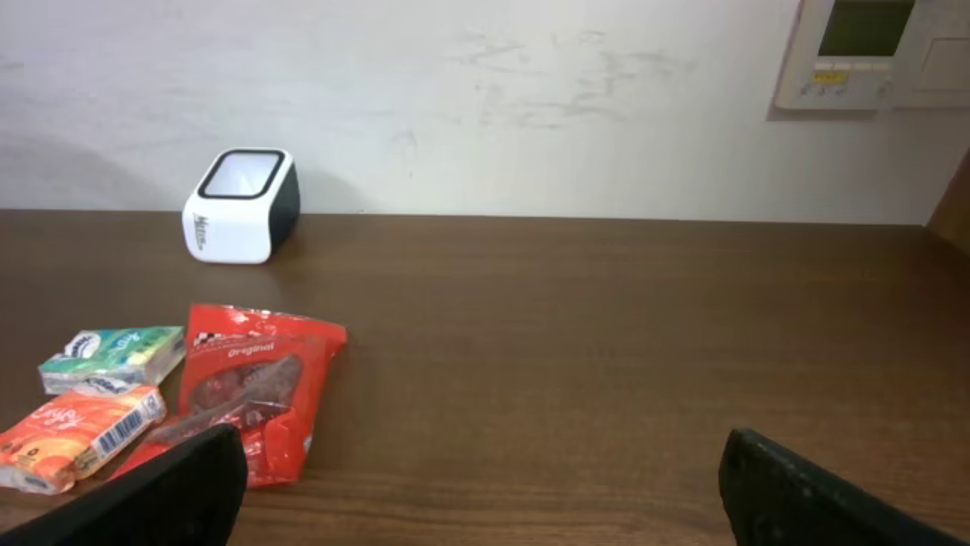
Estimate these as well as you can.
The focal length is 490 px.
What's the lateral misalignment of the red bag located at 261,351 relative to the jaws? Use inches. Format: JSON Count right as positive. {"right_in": -5.9}
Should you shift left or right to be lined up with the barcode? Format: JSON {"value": "left"}
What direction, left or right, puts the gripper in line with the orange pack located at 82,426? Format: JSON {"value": "left"}
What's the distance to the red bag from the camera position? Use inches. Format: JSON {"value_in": 13.1}
